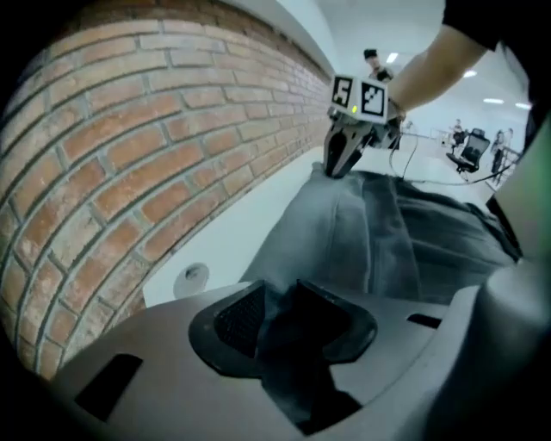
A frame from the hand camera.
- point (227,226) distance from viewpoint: 240mm.
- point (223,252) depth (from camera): 188mm.
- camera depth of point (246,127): 337mm.
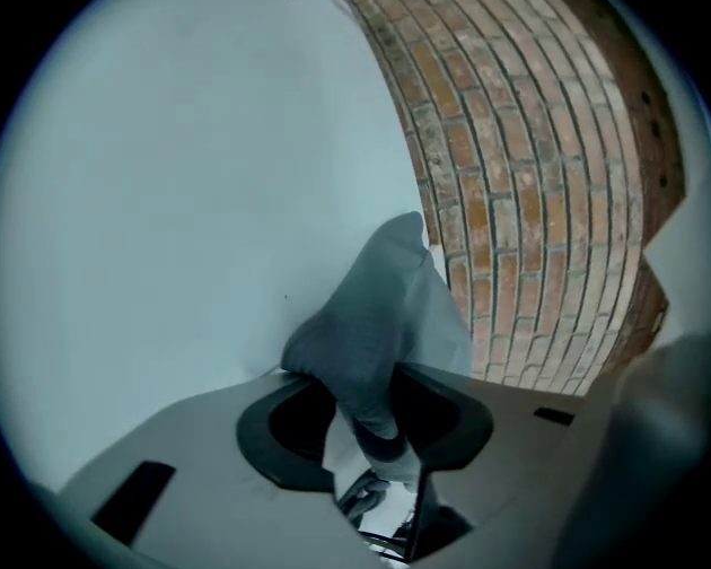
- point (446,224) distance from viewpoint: 360mm.
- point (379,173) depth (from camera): 185mm.
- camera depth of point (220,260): 70mm.
